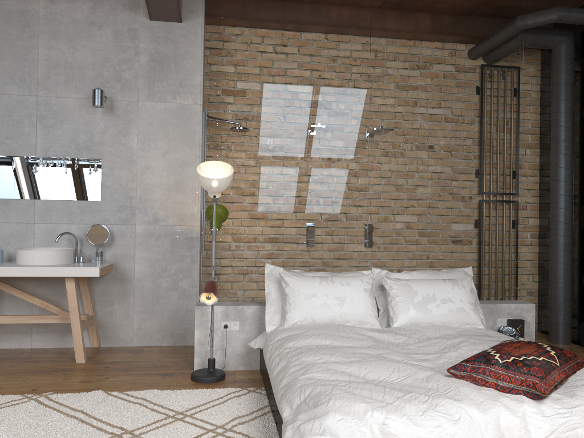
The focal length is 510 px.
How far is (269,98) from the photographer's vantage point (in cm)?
416

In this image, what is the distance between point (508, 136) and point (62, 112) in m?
3.97

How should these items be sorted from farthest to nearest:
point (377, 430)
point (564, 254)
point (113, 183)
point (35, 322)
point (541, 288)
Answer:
1. point (541, 288)
2. point (564, 254)
3. point (113, 183)
4. point (35, 322)
5. point (377, 430)

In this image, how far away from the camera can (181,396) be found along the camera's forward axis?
10.7 feet

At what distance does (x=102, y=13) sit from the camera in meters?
4.58

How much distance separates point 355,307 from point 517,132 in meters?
2.26

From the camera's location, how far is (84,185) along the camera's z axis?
453cm

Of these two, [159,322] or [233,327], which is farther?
[159,322]

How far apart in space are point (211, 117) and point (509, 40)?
8.89 ft

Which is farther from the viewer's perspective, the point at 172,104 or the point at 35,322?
the point at 172,104

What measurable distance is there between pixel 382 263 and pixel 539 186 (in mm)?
2533

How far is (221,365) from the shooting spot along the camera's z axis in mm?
3875

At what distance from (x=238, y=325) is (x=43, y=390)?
1.38 metres

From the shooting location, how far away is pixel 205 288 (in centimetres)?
357

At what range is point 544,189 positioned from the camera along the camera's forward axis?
5.56 metres

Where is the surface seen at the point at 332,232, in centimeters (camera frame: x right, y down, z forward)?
(34, 11, 423)

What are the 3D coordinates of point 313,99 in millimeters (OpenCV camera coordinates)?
(178, -995, 4212)

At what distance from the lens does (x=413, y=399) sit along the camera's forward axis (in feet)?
7.00

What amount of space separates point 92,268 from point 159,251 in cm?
73

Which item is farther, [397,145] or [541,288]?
[541,288]

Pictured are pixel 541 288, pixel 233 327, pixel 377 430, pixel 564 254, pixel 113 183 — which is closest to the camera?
pixel 377 430

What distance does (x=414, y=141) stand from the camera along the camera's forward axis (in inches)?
171

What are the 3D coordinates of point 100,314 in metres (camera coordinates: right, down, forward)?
(-1.73, 0.86, 4.55)
